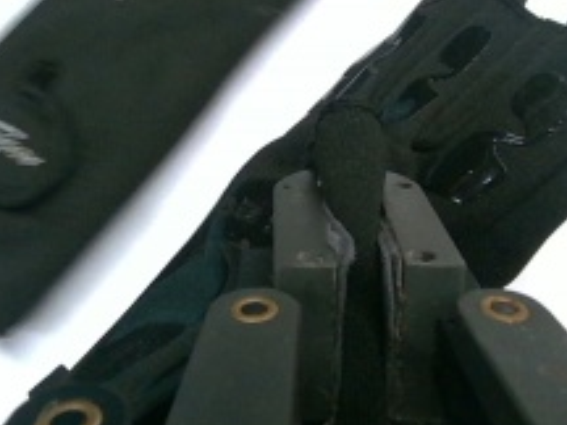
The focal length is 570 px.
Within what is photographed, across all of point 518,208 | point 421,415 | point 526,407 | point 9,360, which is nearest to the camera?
point 526,407

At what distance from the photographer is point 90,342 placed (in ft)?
0.573

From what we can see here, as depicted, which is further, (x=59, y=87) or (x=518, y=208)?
(x=59, y=87)

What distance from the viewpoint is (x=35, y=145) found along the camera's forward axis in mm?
181

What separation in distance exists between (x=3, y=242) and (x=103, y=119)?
4.9 cm

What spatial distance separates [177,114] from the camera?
18.9 cm

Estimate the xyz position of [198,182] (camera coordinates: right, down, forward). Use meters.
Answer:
(-0.029, -0.010, 0.195)

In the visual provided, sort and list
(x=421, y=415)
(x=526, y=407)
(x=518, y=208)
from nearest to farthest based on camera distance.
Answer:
1. (x=526, y=407)
2. (x=421, y=415)
3. (x=518, y=208)

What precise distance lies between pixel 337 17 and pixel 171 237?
0.358ft

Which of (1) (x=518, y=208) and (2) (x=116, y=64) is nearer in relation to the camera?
(1) (x=518, y=208)

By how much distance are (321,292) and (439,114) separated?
0.212 ft

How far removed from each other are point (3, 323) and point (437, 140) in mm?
132

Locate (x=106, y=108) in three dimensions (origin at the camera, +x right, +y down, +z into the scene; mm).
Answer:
(-59, -35, 189)

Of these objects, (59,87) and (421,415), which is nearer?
(421,415)

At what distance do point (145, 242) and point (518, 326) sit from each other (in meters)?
0.140

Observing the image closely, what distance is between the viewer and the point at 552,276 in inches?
6.77

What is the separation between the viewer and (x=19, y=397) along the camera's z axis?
170 mm

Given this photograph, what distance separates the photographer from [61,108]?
0.620 ft

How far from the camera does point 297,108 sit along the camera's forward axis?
0.205m

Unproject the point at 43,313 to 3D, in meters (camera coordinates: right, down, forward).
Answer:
(-0.074, 0.031, 0.180)

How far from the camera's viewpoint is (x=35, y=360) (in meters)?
0.174

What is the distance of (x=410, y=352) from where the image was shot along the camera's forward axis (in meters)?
0.076
